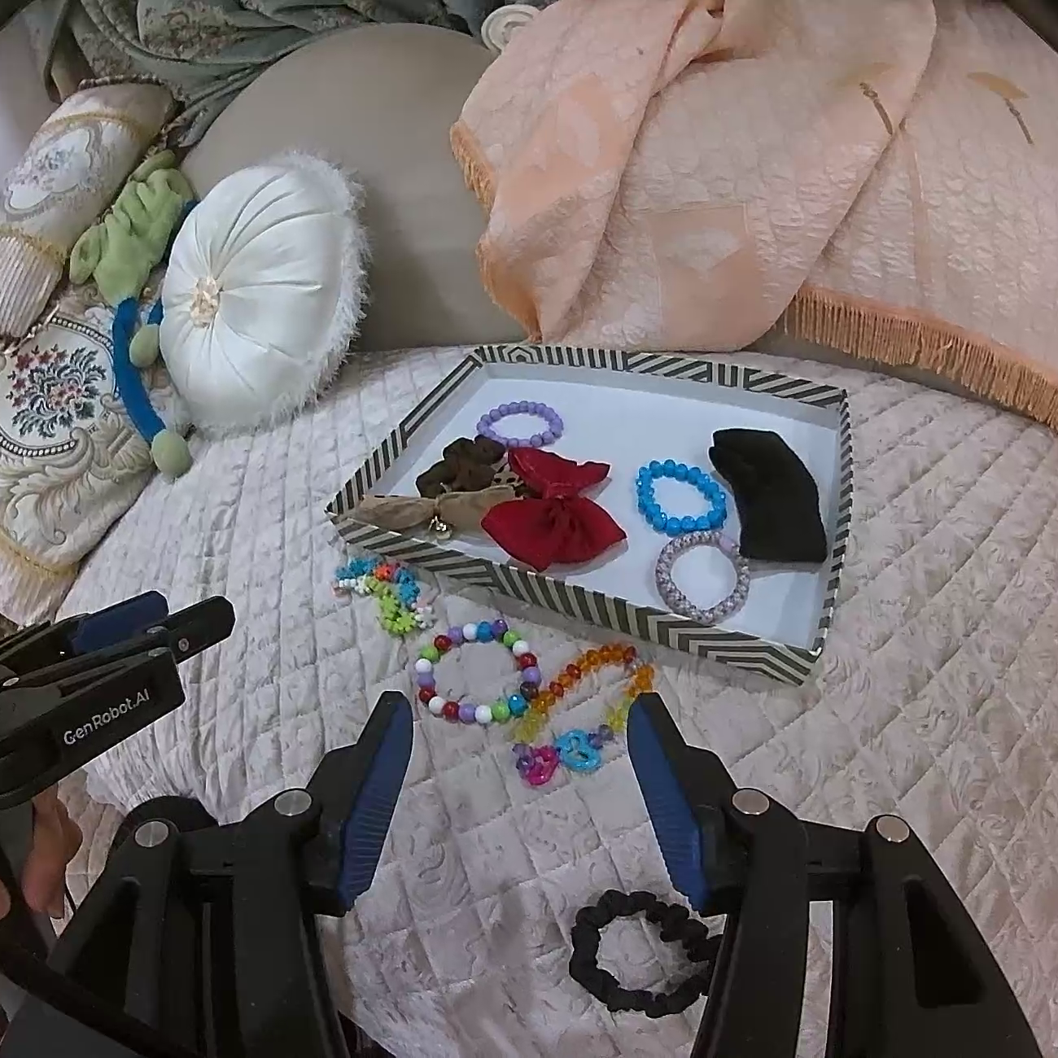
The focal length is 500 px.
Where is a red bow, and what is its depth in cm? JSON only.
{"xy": [559, 526], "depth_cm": 29.3}
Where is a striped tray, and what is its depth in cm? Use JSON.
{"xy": [569, 592], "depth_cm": 25.6}
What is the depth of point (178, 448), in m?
0.558
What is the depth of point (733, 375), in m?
0.335
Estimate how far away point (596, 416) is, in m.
0.385
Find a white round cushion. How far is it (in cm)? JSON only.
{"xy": [261, 295], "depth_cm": 45.1}
